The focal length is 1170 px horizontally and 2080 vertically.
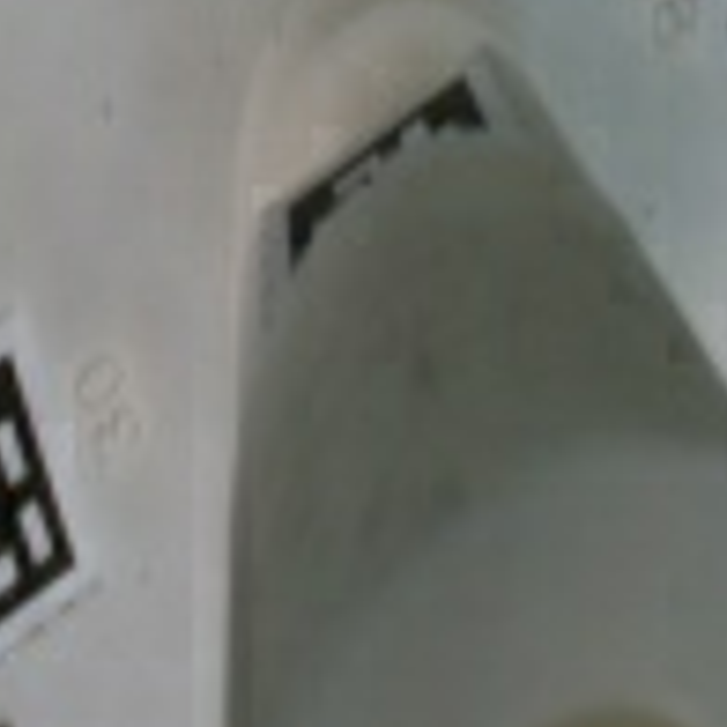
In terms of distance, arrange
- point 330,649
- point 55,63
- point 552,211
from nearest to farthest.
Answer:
1. point 330,649
2. point 552,211
3. point 55,63

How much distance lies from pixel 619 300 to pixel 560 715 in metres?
0.02

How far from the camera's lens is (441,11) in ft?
0.47

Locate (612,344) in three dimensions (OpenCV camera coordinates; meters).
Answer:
(0.015, -0.001, 0.071)

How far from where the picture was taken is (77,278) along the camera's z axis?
163 mm

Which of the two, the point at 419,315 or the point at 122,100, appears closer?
the point at 419,315

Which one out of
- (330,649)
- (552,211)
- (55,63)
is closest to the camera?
(330,649)

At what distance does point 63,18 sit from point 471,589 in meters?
0.11

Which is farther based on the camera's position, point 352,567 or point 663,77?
point 663,77

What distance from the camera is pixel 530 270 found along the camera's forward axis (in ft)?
0.26

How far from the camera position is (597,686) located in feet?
0.21

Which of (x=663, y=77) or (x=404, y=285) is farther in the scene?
(x=663, y=77)

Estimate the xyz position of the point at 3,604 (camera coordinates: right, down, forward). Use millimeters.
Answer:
(-51, 19, 173)

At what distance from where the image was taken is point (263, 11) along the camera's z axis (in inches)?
6.20

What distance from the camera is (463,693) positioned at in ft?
0.21

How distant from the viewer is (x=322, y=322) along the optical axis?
0.292 feet

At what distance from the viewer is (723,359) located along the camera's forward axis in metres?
0.17

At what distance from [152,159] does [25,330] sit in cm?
2.2

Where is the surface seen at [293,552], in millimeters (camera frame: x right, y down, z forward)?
(-4, 7, 74)

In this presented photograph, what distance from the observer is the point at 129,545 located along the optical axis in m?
0.17

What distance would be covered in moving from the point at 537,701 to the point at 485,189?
0.096ft
